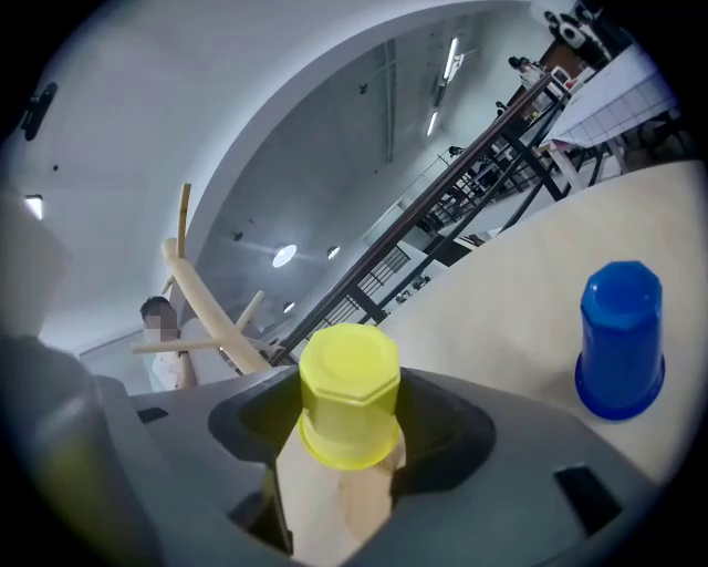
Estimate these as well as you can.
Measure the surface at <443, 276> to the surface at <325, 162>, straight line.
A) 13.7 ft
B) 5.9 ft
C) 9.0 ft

A

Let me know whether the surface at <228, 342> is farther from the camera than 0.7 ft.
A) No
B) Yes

A

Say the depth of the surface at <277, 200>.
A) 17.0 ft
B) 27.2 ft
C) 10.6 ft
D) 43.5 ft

C

